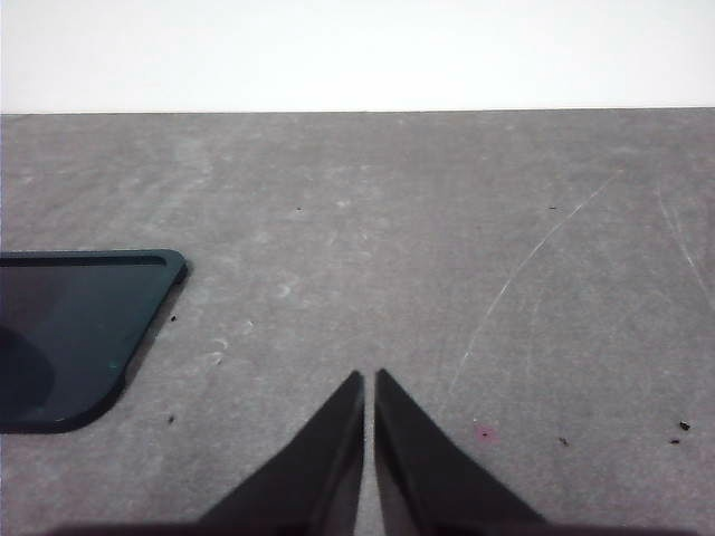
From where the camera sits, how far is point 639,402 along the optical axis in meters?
0.263

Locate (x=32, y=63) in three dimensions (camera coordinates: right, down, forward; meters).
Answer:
(-0.438, -0.268, 0.661)

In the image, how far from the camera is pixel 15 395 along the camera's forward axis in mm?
270

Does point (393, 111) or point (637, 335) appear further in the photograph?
point (393, 111)

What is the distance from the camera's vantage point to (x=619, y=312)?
1.068ft

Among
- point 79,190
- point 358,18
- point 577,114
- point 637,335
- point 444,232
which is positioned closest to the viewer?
point 637,335

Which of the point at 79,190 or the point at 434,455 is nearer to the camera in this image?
the point at 434,455

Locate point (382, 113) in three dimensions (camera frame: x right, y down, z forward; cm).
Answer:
(2.2, -20.7, 68.1)

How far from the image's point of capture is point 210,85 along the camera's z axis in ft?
2.200

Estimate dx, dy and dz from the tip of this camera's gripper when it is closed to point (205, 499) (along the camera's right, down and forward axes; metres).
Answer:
(-0.072, 0.073, 0.099)

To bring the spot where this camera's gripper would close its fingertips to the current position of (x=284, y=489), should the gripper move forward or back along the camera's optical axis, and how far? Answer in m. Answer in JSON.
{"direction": "back", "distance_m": 0.050}

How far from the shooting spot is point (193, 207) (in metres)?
0.461

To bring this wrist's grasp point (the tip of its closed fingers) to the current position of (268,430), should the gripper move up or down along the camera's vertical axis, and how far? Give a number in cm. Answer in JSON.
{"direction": "down", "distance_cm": 5.3}

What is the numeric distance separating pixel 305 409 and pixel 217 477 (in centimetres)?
5.3

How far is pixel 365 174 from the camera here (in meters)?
0.514

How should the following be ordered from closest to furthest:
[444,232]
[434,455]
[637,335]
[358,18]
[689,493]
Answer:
[434,455] < [689,493] < [637,335] < [444,232] < [358,18]

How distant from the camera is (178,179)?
512 mm

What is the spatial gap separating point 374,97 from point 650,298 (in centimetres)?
45.3

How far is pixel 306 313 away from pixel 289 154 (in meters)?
0.284

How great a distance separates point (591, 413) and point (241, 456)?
17.6 centimetres

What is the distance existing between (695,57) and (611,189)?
0.307 metres

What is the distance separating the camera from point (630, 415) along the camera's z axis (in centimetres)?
25.6

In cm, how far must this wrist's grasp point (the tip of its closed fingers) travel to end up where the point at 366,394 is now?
15.2

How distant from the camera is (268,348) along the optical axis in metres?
0.302

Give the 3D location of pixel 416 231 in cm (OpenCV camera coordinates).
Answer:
(4.1, -2.9, 41.5)

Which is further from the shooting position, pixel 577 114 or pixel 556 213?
pixel 577 114

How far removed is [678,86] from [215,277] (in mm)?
635
